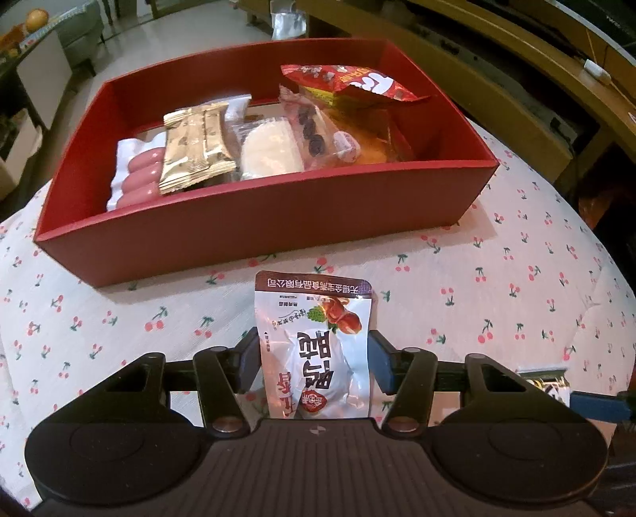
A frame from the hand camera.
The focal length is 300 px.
[request] I need the actual distance from the red box at (254, 223) to the slick white pouch at (316, 350), not the on-screen one.
[reply] approx. 7 centimeters
[request] Which is further into the scene, pixel (232, 122) or the slick white pouch at (316, 350)?
[reply] pixel (232, 122)
[request] Need depth of the red box at (254, 223) from the camera.
[reply] approx. 15 centimeters
[request] Given 30 centimeters, is pixel (438, 399) nearer the camera than that? Return a boolean.
[reply] true
[request] Which one's nearer, pixel (404, 115) or pixel (336, 147)?
[reply] pixel (336, 147)
[request] depth check: pixel (311, 312) beyond pixel (483, 218)? Return a boolean.
[reply] false
[request] How far does the camera sit from pixel (503, 200)?
[reply] approx. 23 centimeters
